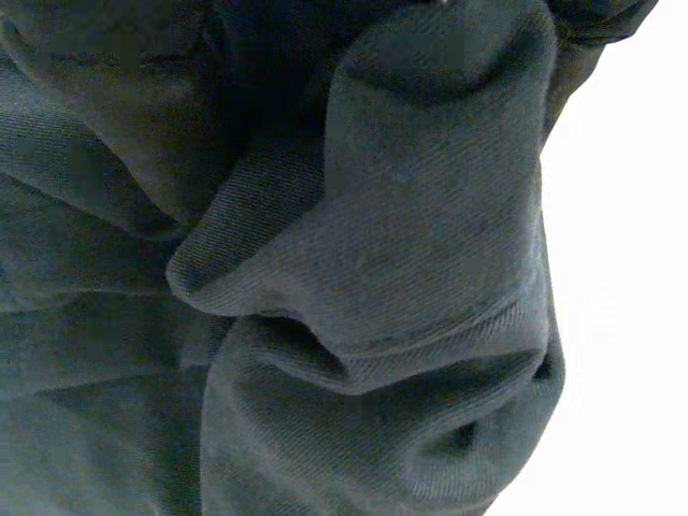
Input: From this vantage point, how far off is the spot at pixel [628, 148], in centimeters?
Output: ~54.4 centimeters
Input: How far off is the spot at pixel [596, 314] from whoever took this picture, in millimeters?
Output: ~486 millimeters
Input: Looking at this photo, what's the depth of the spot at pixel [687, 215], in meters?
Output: ~0.504 meters
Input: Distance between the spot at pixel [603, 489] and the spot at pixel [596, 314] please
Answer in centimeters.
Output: ~18.2 centimeters
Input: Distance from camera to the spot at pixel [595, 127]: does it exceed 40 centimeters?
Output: yes
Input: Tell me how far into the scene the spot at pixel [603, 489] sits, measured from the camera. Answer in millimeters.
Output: ~418 millimeters
